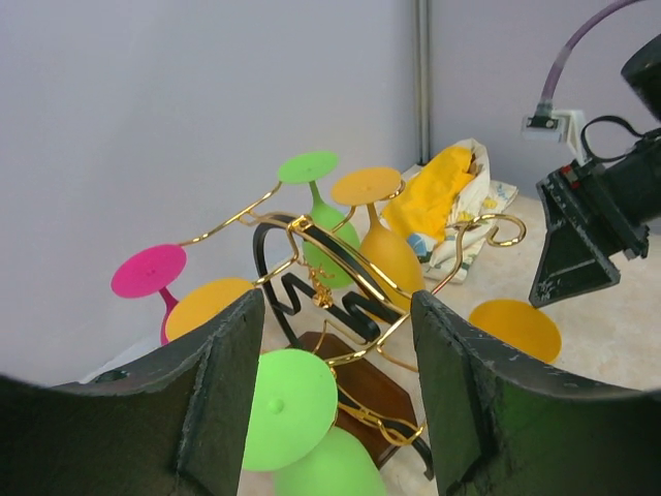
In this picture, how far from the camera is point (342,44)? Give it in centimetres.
73.5cm

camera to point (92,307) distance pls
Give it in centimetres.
59.0cm

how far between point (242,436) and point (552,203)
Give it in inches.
12.4in

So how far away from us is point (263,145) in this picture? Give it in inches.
27.4in

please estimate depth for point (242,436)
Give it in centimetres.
11.6cm

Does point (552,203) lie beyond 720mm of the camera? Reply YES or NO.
NO

